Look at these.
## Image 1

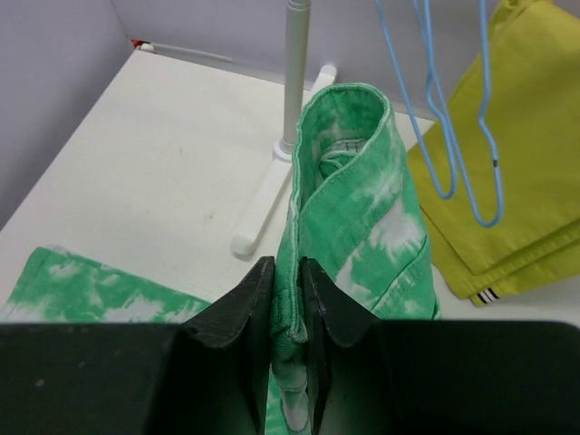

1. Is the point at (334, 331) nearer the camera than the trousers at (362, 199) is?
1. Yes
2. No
1. Yes
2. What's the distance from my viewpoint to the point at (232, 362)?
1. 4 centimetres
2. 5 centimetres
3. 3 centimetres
2. 5 centimetres
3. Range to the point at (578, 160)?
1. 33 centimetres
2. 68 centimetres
1. 33 centimetres
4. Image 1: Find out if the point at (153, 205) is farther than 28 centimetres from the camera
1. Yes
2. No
1. Yes
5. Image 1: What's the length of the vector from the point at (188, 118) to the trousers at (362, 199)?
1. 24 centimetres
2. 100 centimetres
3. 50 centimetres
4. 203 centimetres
3. 50 centimetres
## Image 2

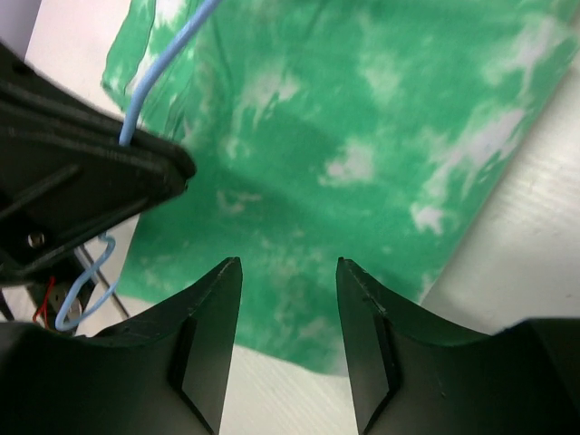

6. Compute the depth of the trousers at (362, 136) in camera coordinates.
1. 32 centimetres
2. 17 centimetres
2. 17 centimetres
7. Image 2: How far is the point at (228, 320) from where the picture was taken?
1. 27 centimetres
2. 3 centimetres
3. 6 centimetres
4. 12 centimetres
4. 12 centimetres
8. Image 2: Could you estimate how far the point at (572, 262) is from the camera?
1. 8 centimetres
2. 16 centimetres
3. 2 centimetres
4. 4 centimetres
2. 16 centimetres
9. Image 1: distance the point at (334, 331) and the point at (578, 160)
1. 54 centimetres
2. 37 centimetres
2. 37 centimetres
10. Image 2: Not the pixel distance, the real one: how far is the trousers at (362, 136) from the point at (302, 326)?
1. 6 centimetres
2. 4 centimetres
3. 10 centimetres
3. 10 centimetres
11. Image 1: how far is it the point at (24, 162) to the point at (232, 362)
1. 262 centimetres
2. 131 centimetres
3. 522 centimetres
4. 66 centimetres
4. 66 centimetres
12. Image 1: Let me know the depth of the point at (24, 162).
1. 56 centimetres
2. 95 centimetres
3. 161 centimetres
1. 56 centimetres
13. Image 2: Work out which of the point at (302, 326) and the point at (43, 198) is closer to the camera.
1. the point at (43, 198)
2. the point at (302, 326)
1. the point at (43, 198)
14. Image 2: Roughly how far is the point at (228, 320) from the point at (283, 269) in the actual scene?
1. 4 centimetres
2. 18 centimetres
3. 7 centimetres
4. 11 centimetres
3. 7 centimetres
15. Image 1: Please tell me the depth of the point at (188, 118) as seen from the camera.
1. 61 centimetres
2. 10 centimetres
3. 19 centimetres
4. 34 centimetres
1. 61 centimetres
